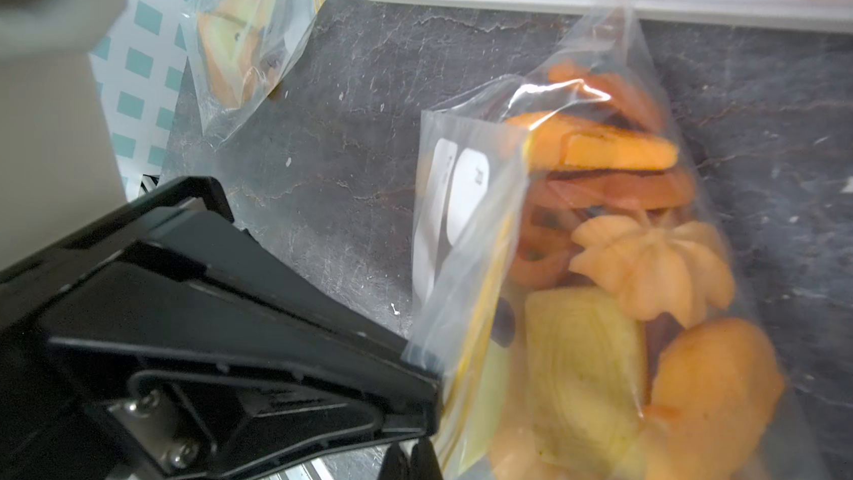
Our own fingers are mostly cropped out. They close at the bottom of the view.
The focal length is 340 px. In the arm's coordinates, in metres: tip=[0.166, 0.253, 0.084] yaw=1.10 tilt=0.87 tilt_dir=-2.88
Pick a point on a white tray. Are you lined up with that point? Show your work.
White tray: pixel (771, 5)
Going straight down, the gripper lands at: (511, 418)
Offset right in the image ≈ 0.094 m
Offset up in the image ≈ 0.134 m
Image right, in the arm's axes = (cos(yaw), sin(yaw)) = (cos(1.10), sin(1.10)) = (0.454, 0.891)
Image up, in the arm's axes = (-sin(yaw), cos(yaw)) = (-0.891, 0.454)
Move = offset right × image right + offset up × image up = 0.094 × (0.454, 0.891) + 0.134 × (-0.891, 0.454) = (-0.077, 0.145) m
Goal = tip + move = (0.166, 0.253) + (-0.077, 0.145) = (0.089, 0.398) m
Distance to move = √((-0.077)² + 0.145²) = 0.164 m
Lined up (within 0.02 m)? 0.164 ≥ 0.02, so no
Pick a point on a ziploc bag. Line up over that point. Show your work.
Ziploc bag: pixel (622, 425)
Going straight down, the gripper lands at: (511, 418)
Offset right in the image ≈ 0.048 m
Offset up in the image ≈ 0.012 m, ignoring height (the point only appears below the landing spot because of the viewpoint)
Image right, in the arm's axes = (cos(yaw), sin(yaw)) = (cos(1.10), sin(1.10)) = (0.454, 0.891)
Image up, in the arm's axes = (-sin(yaw), cos(yaw)) = (-0.891, 0.454)
Move = offset right × image right + offset up × image up = 0.048 × (0.454, 0.891) + 0.012 × (-0.891, 0.454) = (0.011, 0.048) m
Goal = tip + move = (0.166, 0.253) + (0.011, 0.048) = (0.177, 0.301) m
Distance to move = √(0.011² + 0.048²) = 0.049 m
Lined up already (within 0.02 m)? 0.049 ≥ 0.02, so no
